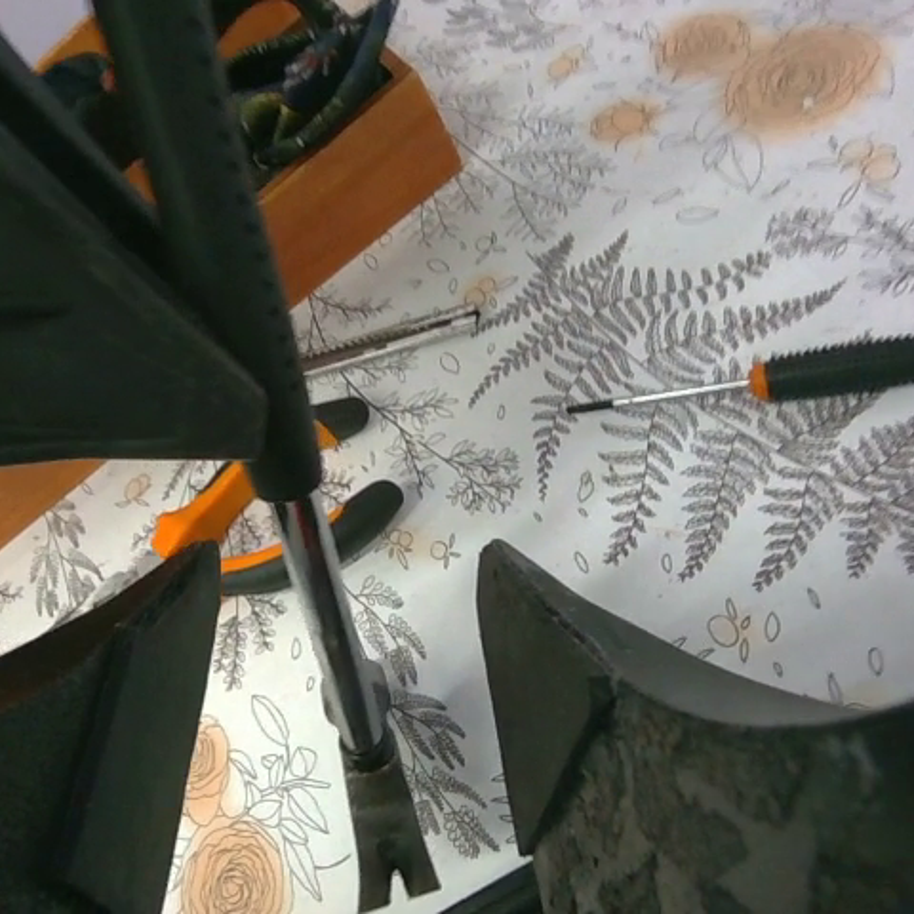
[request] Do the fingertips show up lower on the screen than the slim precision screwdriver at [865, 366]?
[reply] yes
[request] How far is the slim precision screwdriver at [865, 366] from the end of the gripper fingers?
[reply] approx 5.6 in
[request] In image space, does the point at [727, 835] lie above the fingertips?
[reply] no
